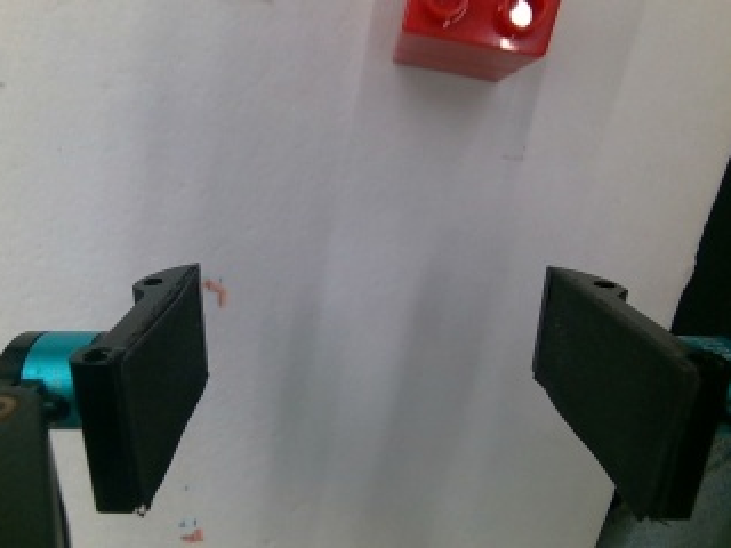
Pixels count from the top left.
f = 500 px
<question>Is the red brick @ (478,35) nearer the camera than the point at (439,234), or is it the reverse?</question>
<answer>The red brick @ (478,35) is nearer the lens.</answer>
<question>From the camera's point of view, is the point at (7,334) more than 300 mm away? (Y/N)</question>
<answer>N</answer>
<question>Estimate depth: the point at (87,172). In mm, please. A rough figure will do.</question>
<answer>154 mm from the camera.</answer>
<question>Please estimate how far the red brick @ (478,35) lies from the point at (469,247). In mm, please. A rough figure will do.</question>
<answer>Approximately 65 mm.</answer>
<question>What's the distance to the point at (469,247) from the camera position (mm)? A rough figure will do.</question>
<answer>158 mm.</answer>
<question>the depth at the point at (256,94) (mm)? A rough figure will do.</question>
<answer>Close to 149 mm.</answer>
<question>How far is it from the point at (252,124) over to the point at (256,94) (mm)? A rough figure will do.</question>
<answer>Roughly 9 mm.</answer>
